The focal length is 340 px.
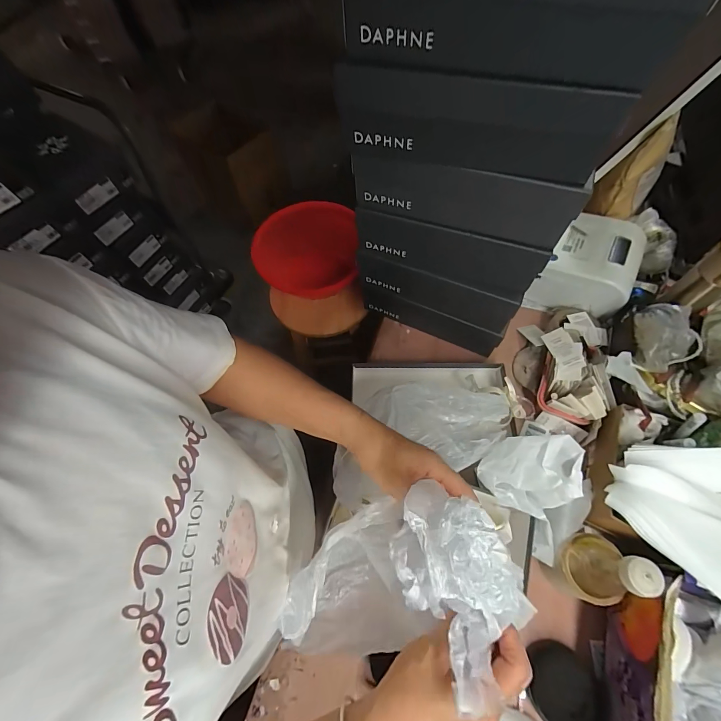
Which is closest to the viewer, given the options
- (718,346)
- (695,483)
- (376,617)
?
(376,617)

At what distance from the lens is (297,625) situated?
33.4cm

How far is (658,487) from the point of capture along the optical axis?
18.72 inches

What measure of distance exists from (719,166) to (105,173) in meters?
1.362

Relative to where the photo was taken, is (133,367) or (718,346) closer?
(133,367)

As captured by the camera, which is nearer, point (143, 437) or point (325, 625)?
point (143, 437)

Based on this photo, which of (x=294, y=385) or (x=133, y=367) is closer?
(x=133, y=367)

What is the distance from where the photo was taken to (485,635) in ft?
0.890

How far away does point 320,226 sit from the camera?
0.943 m

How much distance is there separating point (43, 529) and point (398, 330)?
0.655 metres

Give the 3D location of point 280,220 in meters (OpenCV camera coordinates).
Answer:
(-0.222, -0.387, 0.945)

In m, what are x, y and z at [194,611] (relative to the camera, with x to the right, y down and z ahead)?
(-0.110, 0.167, 0.228)

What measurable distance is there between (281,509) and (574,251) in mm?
706

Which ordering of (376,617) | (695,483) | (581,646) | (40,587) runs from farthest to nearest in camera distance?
(581,646) > (695,483) > (376,617) > (40,587)

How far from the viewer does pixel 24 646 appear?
0.153 meters

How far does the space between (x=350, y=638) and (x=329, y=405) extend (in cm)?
22.9

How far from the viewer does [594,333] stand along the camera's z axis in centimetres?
68.8

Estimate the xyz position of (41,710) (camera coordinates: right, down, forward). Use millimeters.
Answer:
(-142, 156, 153)

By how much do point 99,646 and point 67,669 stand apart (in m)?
0.015

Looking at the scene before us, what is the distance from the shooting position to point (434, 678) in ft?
0.857

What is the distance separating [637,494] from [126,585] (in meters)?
0.587

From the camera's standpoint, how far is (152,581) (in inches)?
8.29

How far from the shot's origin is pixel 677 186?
771 millimetres
